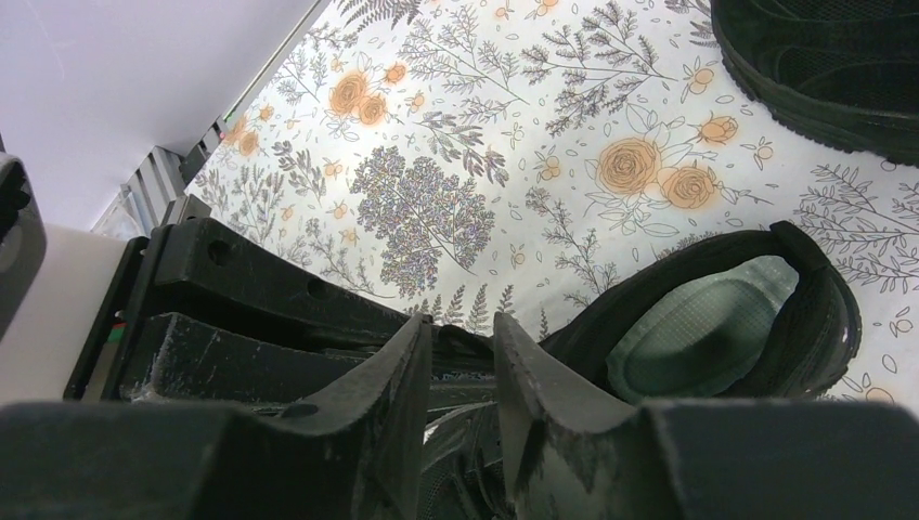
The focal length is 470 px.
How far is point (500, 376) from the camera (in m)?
0.125
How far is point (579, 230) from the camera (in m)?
0.310
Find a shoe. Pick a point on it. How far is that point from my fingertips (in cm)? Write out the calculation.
Where the fingertips would meet: pixel (461, 323), depth ≈ 14.9 cm
Shoe: pixel (732, 320), depth ≈ 21.3 cm
Ahead = object depth - fingertip depth = 21.3 - 14.9 = 6.4 cm
Right of the fingertips ≈ 12.3 cm
Down from the fingertips ≈ 0.7 cm
Total distance = sqrt(ahead^2 + right^2 + down^2) = sqrt(6.4^2 + 12.3^2 + 0.7^2) = 13.9 cm
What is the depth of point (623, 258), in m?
0.292
